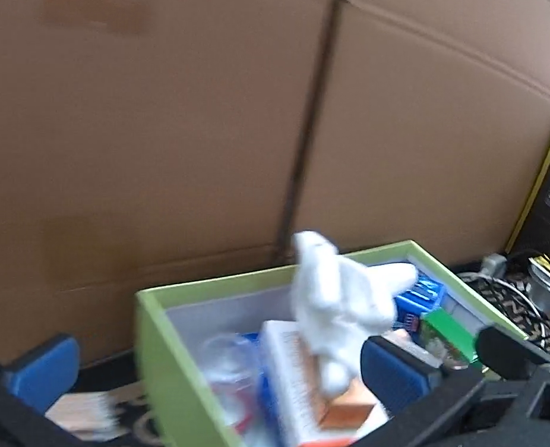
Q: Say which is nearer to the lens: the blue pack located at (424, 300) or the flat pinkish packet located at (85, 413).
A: flat pinkish packet
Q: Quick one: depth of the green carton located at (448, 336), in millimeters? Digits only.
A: 319
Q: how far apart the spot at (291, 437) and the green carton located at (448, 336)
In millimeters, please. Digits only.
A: 155
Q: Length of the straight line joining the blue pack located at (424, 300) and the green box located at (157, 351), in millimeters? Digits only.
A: 218
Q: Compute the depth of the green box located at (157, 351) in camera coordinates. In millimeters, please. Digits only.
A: 274
